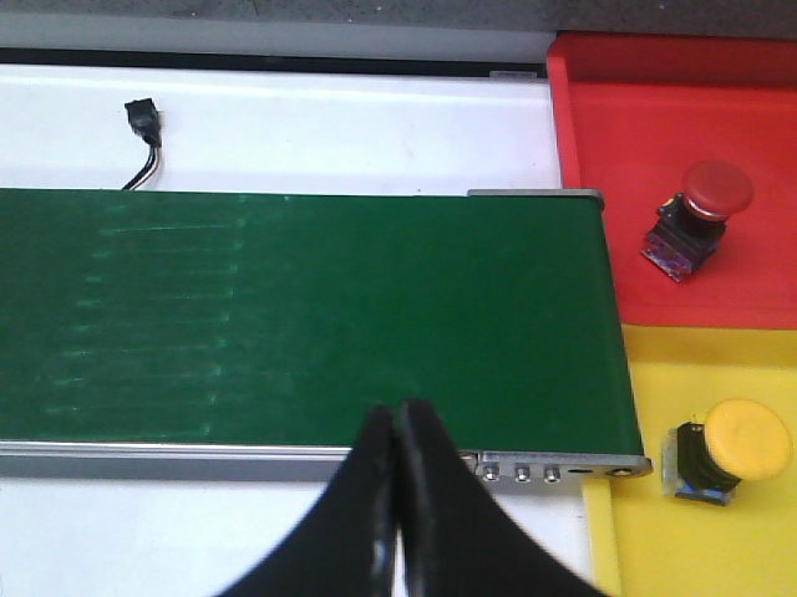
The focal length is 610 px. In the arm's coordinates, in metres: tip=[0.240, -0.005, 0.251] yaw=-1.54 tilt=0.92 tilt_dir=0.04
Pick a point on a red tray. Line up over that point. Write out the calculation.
Red tray: at (598, 149)
Going straight down, the gripper lands at: (420, 592)
Gap right in the picture ≈ 0.144 m
Gap up in the picture ≈ 0.296 m
Picture right, in the arm's axes = (cos(yaw), sin(yaw)) = (cos(-1.54), sin(-1.54)) = (0.031, -1.000)
Picture up, in the arm's axes = (-sin(yaw), cos(yaw)) = (1.000, 0.031)
Move = gap right × picture right + gap up × picture up = 0.144 × (0.031, -1.000) + 0.296 × (1.000, 0.031) = (0.300, -0.135) m
New position = tip + move = (0.240, -0.005) + (0.300, -0.135) = (0.540, -0.140) m
Distance to move = √(0.300² + (-0.135)²) = 0.329 m
Already lined up (within 0.02 m)? 0.329 ≥ 0.02, so no
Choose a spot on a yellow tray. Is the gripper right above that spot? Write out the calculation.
Yellow tray: at (648, 536)
Going straight down, the gripper lands at: (420, 592)
Gap right in the picture ≈ 0.122 m
Gap up in the picture ≈ 0.025 m
Picture right, in the arm's axes = (cos(yaw), sin(yaw)) = (cos(-1.54), sin(-1.54)) = (0.031, -1.000)
Picture up, in the arm's axes = (-sin(yaw), cos(yaw)) = (1.000, 0.031)
Move = gap right × picture right + gap up × picture up = 0.122 × (0.031, -1.000) + 0.025 × (1.000, 0.031) = (0.029, -0.121) m
New position = tip + move = (0.240, -0.005) + (0.029, -0.121) = (0.269, -0.126) m
Distance to move = √(0.029² + (-0.121)²) = 0.124 m
Lined up (within 0.02 m)? 0.124 ≥ 0.02, so no
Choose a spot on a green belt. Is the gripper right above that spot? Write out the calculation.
Green belt: at (300, 317)
Going straight down, the gripper lands at: (420, 592)
Gap right in the picture ≈ -0.057 m
Gap up in the picture ≈ 0.122 m
Picture right, in the arm's axes = (cos(yaw), sin(yaw)) = (cos(-1.54), sin(-1.54)) = (0.031, -1.000)
Picture up, in the arm's axes = (-sin(yaw), cos(yaw)) = (1.000, 0.031)
Move = gap right × picture right + gap up × picture up = -0.057 × (0.031, -1.000) + 0.122 × (1.000, 0.031) = (0.120, 0.061) m
New position = tip + move = (0.240, -0.005) + (0.120, 0.061) = (0.360, 0.056) m
Distance to move = √(0.120² + 0.061²) = 0.135 m
Lined up (within 0.02 m)? 0.135 ≥ 0.02, so no
